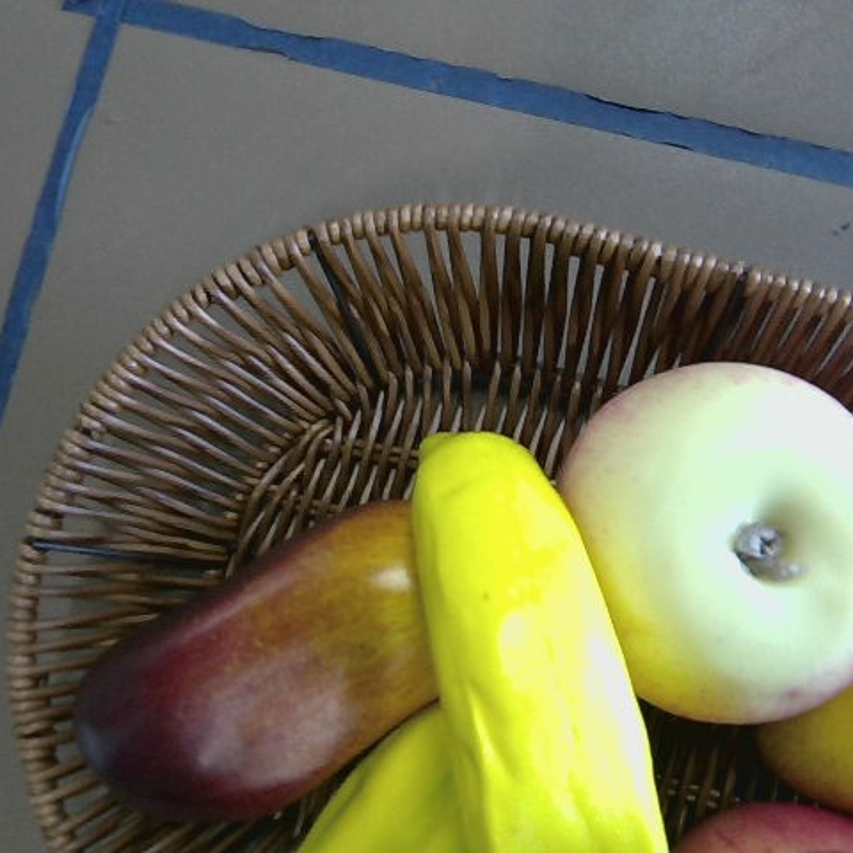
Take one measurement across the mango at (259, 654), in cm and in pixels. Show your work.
Actual span ≈ 5.1 cm
Opposite edges: (220, 587), (330, 774)
Span in pixels = √((330 − 220)² + (774 − 587)²) = 217 px
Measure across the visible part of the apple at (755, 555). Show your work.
Actual span ≈ 7.5 cm
Opposite edges: (686, 368), (812, 708)
Span in pixels = √((812 − 686)² + (708 − 368)²) = 363 px
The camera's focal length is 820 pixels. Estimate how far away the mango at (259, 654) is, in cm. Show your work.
Depth = focal length × actual span ÷ span in pixels = 820 × 5.1 ÷ 217 = 19.3 cm
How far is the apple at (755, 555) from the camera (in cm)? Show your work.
Depth = focal length × actual span ÷ span in pixels = 820 × 7.5 ÷ 363 = 16.9 cm
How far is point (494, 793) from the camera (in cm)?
14.4
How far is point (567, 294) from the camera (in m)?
0.21
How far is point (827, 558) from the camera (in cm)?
16.0
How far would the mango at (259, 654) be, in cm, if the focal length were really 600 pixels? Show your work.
Depth = focal length × actual span ÷ span in pixels = 600 × 5.1 ÷ 217 = 14.1 cm
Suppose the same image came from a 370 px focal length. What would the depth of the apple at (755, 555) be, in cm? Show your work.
Depth = focal length × actual span ÷ span in pixels = 370 × 7.5 ÷ 363 = 7.6 cm
